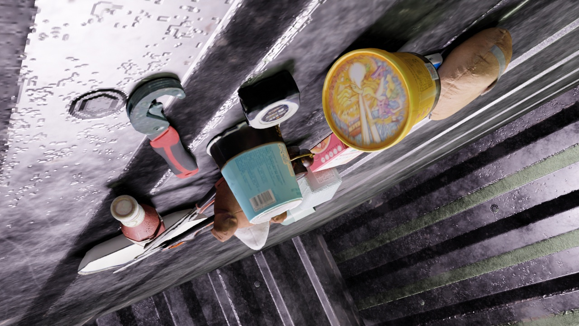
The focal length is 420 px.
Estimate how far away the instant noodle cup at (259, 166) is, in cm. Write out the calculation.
Opposite edges: (236, 124), (283, 212)
Real size ≈ 13.7 cm
Size in pixels = √((283 − 236)² + (212 − 124)²) = 100 px
Distance = focal length × real size / size in pixels = 420 × 13.7 / 100 = 57.5 cm
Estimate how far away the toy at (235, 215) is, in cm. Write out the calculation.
Opposite edges: (215, 183), (283, 221)
Real size ≈ 13.1 cm
Size in pixels = √((283 − 215)² + (221 − 183)²) = 78 px
Distance = focal length × real size / size in pixels = 420 × 13.1 / 78 = 70.5 cm
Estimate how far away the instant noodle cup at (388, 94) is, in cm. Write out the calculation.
Opposite edges: (321, 99), (438, 99)
Real size ≈ 14.4 cm
Size in pixels = 438 − 321 = 117 px
Distance = focal length × real size / size in pixels = 420 × 14.4 / 117 = 51.7 cm
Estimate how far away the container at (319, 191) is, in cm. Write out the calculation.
Opposite edges: (297, 181), (341, 181)
Real size ≈ 10.1 cm
Size in pixels = 341 − 297 = 44 px
Distance = focal length × real size / size in pixels = 420 × 10.1 / 44 = 96.4 cm
